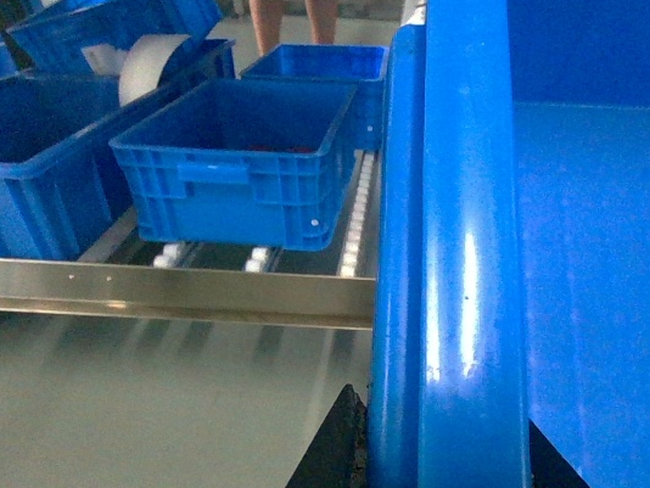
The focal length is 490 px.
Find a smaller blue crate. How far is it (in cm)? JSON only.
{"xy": [264, 181], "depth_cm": 72.7}
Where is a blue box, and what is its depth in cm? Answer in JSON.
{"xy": [56, 191], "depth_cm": 69.8}
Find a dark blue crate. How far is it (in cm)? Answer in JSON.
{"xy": [112, 17], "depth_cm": 103.7}
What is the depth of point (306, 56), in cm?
141.7
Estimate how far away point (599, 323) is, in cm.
24.1
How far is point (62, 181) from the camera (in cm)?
71.0
